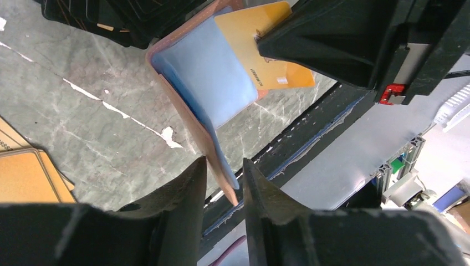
- hand lined up w/ the orange credit card at pixel 271,61 to within 0.016 m? Return a boolean.
= False
- How far does the hand have to reach forward to get level with the orange credit card at pixel 271,61 (m)? Digits only.
= 0.082
